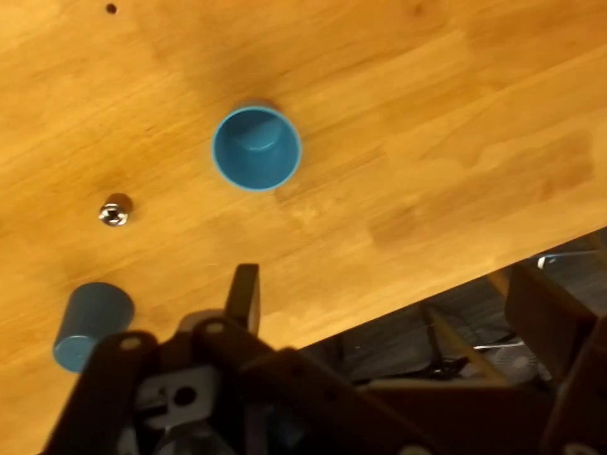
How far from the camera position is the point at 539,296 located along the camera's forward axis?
0.467ft

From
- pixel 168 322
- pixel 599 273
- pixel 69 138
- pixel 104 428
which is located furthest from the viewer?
pixel 599 273

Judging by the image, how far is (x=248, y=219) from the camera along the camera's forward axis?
1.718ft

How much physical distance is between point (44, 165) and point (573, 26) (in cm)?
54.9

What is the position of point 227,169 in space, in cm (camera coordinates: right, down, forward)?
(-6.8, -5.2, 41.5)

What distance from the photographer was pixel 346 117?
48.0cm

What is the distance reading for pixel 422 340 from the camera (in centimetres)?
157.2

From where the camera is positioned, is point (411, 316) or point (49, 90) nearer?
point (49, 90)

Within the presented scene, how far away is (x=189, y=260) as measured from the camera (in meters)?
0.541

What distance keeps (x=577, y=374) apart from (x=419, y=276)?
19.48 inches

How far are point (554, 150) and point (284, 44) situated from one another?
31.9 centimetres

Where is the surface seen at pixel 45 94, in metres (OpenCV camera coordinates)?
(-0.247, -0.128, 0.447)

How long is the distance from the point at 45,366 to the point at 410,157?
20.53 inches

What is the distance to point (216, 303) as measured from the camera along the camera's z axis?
57.0 centimetres

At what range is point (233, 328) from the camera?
0.369ft

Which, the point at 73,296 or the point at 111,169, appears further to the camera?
the point at 73,296

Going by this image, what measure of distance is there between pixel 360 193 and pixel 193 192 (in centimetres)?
18.5

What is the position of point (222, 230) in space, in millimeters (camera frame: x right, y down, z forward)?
(-92, 3, 527)

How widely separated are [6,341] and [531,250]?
65.9 cm

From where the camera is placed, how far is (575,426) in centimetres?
7.4

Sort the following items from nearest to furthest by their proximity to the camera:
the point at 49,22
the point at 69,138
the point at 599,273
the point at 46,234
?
1. the point at 49,22
2. the point at 69,138
3. the point at 46,234
4. the point at 599,273

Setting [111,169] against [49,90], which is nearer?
[49,90]

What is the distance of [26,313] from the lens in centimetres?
55.7
